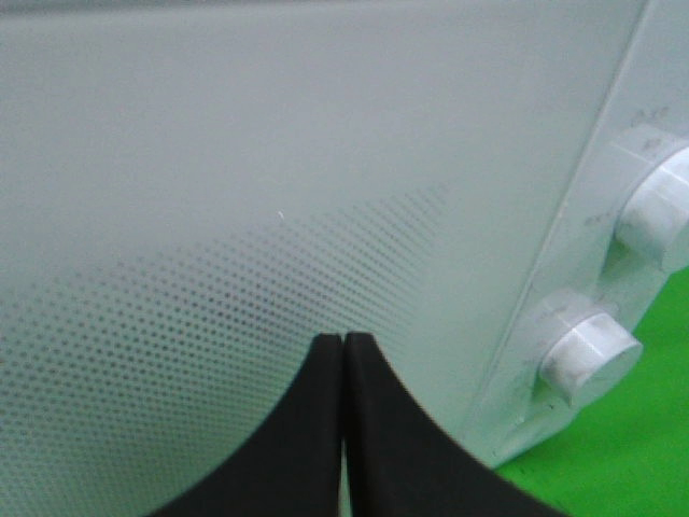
[request] Answer this for the image: pixel (328,109) closer to the camera than pixel (305,420)?
[reply] No
[request] For pixel (363,142) and pixel (291,387), whose distance to the camera is larger? Answer in a sentence.
[reply] Pixel (363,142) is the farther one.
[request] What depth would a depth sensor at the camera report for pixel (404,488) in cm? Answer in a sentence.
[reply] I'd say 6.4 centimetres.
[request] what depth is pixel (280,436) at
Measure in cm. Tell me briefly.
[reply] About 7.7 centimetres.
